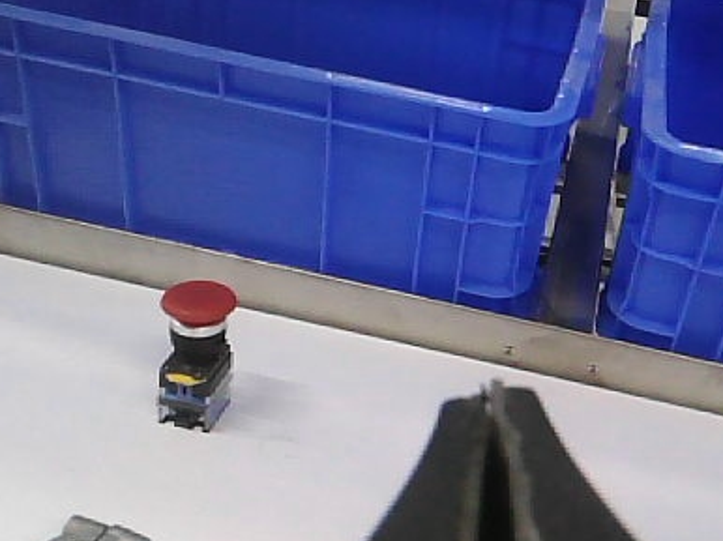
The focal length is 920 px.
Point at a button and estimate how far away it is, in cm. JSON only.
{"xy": [195, 347], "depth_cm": 49.4}
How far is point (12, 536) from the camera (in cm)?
42.7
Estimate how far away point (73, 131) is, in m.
0.608
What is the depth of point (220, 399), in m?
0.517
